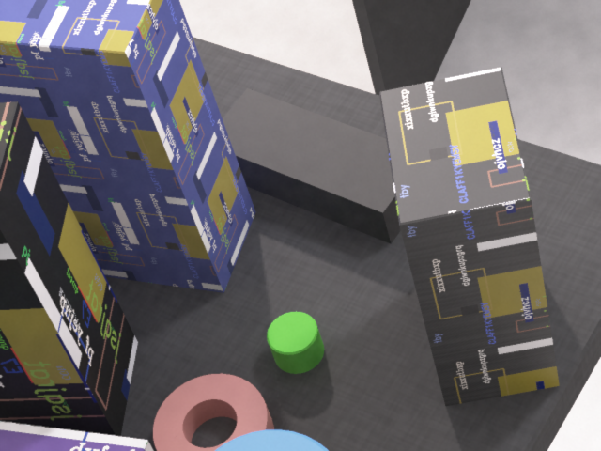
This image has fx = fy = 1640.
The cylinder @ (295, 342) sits ninety-five centimetres from the camera.
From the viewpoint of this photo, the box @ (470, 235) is eighty-one centimetres away.
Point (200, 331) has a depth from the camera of ninety-nine centimetres.
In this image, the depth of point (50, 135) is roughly ninety-three centimetres.
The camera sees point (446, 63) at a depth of two hundred one centimetres.
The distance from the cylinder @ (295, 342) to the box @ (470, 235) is eighteen centimetres.
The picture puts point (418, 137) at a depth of eighty-three centimetres.
